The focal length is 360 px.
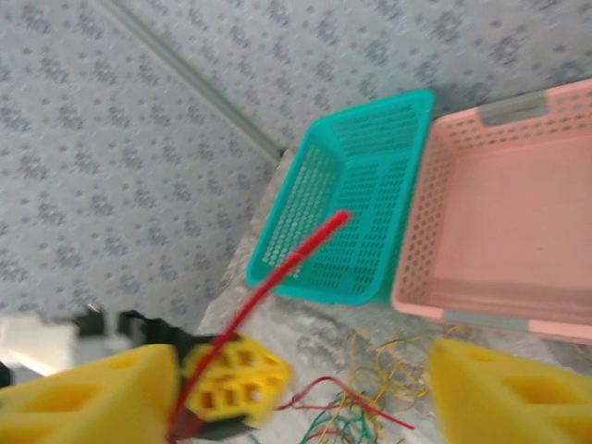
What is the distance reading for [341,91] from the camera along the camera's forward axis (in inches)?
27.30

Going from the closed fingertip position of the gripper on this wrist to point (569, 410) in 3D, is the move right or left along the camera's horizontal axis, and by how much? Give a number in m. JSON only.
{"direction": "right", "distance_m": 0.044}

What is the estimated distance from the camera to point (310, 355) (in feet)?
1.86

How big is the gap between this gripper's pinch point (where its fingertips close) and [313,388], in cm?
48.9

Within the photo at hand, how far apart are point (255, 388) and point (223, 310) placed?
584 millimetres

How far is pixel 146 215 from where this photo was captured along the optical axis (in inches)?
30.74

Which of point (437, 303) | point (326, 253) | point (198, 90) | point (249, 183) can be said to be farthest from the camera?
point (249, 183)

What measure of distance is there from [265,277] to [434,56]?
0.44 m

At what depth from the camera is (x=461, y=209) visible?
0.52 meters

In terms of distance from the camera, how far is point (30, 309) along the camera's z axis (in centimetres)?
64.6

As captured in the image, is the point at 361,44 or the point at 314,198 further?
the point at 314,198

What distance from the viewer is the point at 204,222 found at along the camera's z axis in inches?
34.48

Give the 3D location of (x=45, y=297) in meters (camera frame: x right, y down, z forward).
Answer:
(-0.465, 0.139, 0.661)

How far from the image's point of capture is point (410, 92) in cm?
56.8

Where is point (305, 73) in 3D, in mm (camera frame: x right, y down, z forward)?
(16, -285, 690)

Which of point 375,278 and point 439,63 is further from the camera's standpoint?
point 439,63

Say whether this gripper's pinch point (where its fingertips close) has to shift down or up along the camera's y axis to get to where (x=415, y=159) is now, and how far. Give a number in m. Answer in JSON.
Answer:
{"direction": "up", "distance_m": 0.120}

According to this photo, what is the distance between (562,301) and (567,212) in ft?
0.36

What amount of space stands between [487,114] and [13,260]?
798 mm

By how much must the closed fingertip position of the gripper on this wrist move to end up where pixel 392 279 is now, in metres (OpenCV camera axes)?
(0.120, 0.037, 0.364)

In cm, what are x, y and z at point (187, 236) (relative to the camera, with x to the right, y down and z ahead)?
(-25.8, 3.3, 84.7)

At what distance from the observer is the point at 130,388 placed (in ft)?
0.24

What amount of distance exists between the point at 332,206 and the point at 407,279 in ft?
0.94

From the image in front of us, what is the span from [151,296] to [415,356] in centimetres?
58.1

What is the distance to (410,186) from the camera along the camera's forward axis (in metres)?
0.47

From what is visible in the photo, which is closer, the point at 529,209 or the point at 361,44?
the point at 529,209

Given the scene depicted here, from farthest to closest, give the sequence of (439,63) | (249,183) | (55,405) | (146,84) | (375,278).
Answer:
1. (249,183)
2. (146,84)
3. (439,63)
4. (375,278)
5. (55,405)
